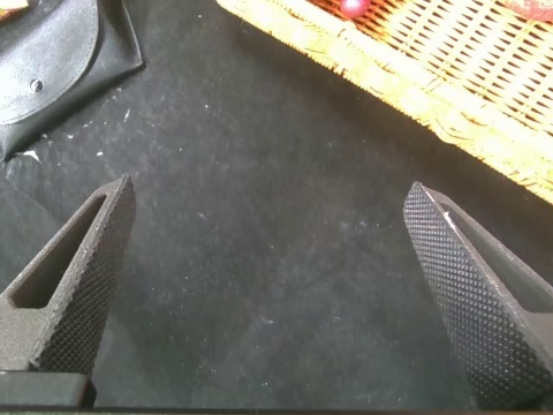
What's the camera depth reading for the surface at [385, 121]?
267 millimetres or so.

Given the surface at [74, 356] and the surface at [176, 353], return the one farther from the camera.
The surface at [176, 353] is farther.

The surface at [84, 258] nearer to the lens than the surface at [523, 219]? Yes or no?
Yes

